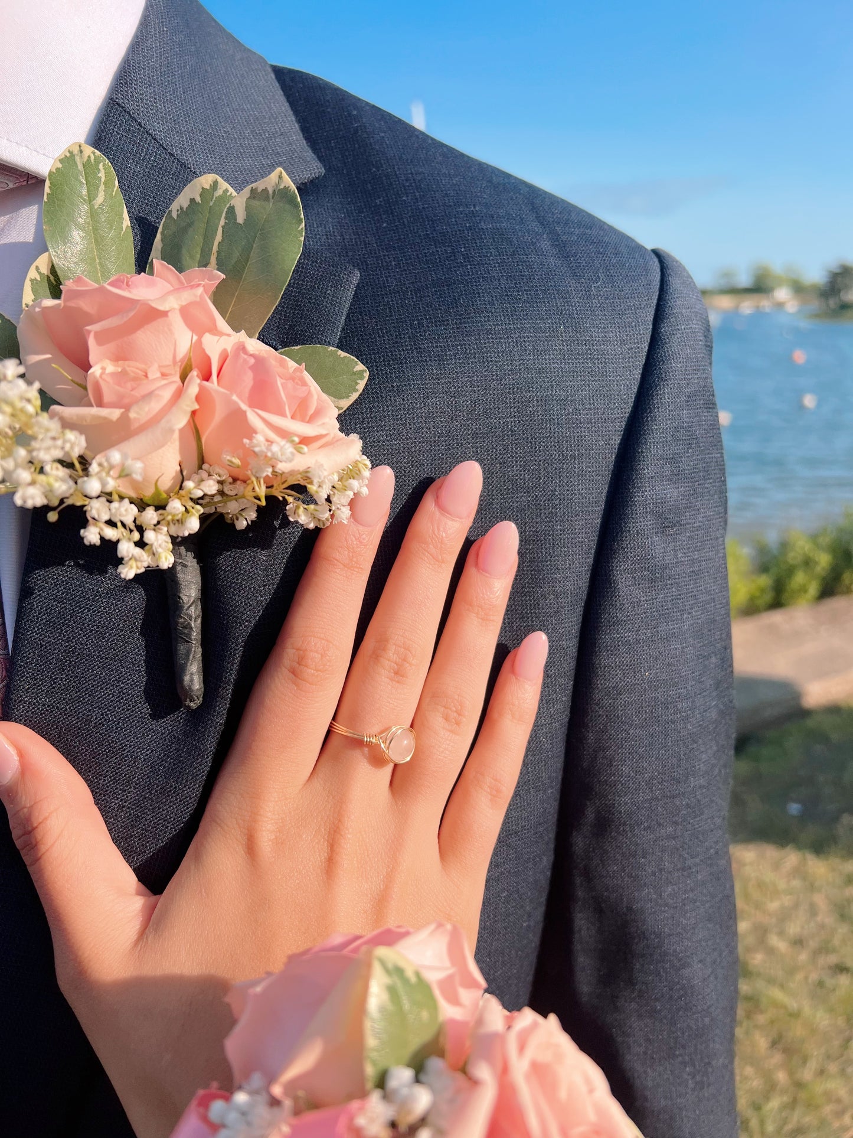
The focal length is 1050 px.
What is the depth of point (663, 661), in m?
0.334
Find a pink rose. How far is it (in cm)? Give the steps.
Pixel: (332, 1010)
Edge pixels: (228, 1055), (471, 957)
Apparent size = √((471 − 228)² + (1055 − 957)²) = 262 px
Real size ≈ 5.2 cm
Depth = focal length × real size ÷ apparent size = 1050 × 5.2 ÷ 262 = 20.8 cm
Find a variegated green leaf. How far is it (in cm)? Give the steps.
Pixel: (257, 250)
Edge pixels: (237, 331), (278, 170)
Apparent size = √((278 − 237)² + (331 − 170)²) = 166 px
Real size ≈ 4.4 cm
Depth = focal length × real size ÷ apparent size = 1050 × 4.4 ÷ 166 = 27.8 cm
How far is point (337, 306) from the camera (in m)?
0.307
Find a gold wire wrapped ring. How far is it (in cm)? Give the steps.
Pixel: (386, 741)
Edge pixels: (329, 727), (414, 749)
Apparent size = √((414 − 329)² + (749 − 727)²) = 88 px
Real size ≈ 2.6 cm
Depth = focal length × real size ÷ apparent size = 1050 × 2.6 ÷ 88 = 31.0 cm
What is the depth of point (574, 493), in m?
0.324
